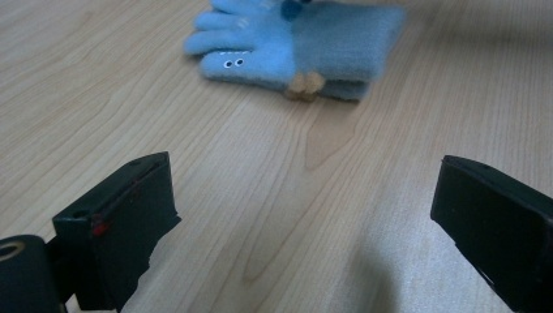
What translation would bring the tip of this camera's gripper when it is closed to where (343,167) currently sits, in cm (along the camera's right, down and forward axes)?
(2.4, -0.2, 2.8)

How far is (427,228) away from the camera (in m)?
0.12

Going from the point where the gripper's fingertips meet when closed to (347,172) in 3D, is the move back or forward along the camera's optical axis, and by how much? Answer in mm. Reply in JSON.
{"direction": "forward", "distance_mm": 26}

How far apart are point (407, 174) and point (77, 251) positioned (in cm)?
13.3

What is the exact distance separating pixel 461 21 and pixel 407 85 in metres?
0.09

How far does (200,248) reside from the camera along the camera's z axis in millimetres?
120

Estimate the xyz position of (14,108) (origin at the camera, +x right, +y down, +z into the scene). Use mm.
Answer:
(-160, -29, 172)

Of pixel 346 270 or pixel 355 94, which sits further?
pixel 355 94

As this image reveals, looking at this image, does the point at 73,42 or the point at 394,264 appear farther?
the point at 73,42

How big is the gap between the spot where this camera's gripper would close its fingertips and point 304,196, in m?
0.02

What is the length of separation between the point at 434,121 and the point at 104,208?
0.524ft

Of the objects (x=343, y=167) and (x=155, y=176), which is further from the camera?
(x=343, y=167)

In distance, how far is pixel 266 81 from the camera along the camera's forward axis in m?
0.17

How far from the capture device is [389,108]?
0.16 meters

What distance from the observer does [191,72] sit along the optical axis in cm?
18.6

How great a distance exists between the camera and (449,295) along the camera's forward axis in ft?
0.35

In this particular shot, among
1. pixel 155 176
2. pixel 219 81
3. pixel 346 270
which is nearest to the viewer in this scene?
pixel 155 176

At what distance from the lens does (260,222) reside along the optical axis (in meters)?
0.13

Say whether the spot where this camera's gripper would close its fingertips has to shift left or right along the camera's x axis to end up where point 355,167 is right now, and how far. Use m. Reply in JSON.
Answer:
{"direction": "right", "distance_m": 0.030}

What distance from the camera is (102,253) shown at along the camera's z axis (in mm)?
61

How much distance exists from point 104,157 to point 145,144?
21mm

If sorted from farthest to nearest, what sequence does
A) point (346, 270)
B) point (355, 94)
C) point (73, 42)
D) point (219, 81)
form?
point (73, 42) → point (219, 81) → point (355, 94) → point (346, 270)

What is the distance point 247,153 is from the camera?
0.15 metres

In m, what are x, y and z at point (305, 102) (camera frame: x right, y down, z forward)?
(0.017, -0.032, 0.167)

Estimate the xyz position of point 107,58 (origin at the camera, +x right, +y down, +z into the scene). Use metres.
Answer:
(-0.119, -0.070, 0.198)

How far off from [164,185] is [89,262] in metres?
0.03

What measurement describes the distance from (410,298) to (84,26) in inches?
11.07
